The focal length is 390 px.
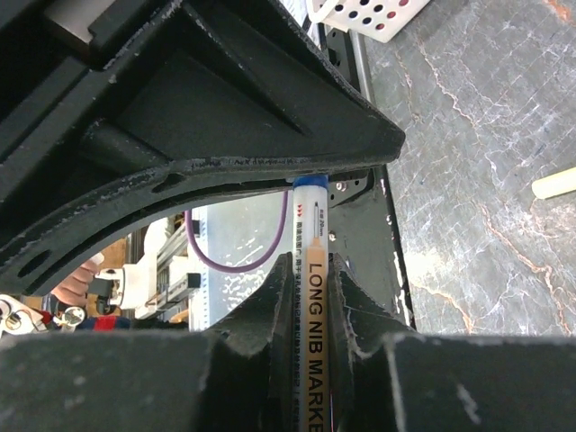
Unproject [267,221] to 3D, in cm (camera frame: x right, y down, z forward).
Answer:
(-2.6, 0.8, 54.1)

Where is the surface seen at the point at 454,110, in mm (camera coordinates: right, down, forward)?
(129, -82, 291)

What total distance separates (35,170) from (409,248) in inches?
11.25

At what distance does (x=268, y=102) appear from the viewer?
11.3cm

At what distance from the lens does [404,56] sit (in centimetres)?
34.3

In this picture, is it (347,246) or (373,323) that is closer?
(373,323)

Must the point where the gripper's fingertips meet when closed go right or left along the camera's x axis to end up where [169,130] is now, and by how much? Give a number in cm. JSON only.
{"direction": "left", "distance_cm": 4.0}

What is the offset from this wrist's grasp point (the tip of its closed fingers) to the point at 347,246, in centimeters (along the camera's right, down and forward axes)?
(5.1, 1.3, 23.5)

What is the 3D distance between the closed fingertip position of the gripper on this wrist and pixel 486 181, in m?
0.177

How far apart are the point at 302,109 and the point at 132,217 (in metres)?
0.060

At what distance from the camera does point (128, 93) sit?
0.316 ft

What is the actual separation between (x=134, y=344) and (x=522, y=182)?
26.5cm

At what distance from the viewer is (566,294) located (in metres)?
0.212

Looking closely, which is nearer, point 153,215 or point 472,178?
point 153,215

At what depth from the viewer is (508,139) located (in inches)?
9.89

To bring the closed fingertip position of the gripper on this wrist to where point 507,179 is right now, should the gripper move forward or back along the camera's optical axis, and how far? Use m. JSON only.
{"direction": "forward", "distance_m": 0.100}

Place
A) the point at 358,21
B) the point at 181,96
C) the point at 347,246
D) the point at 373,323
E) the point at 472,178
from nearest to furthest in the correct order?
1. the point at 373,323
2. the point at 181,96
3. the point at 472,178
4. the point at 358,21
5. the point at 347,246

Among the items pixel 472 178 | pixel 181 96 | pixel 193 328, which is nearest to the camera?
pixel 181 96

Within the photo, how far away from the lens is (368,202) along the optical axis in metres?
0.366

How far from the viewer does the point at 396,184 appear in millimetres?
338

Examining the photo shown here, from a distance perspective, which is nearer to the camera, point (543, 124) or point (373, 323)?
point (373, 323)

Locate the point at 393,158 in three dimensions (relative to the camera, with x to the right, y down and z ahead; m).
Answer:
(0.037, -0.020, 0.132)

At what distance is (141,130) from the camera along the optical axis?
0.328 ft

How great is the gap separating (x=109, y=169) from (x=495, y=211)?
0.244m

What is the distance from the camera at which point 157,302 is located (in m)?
0.920

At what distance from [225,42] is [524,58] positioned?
23.1cm
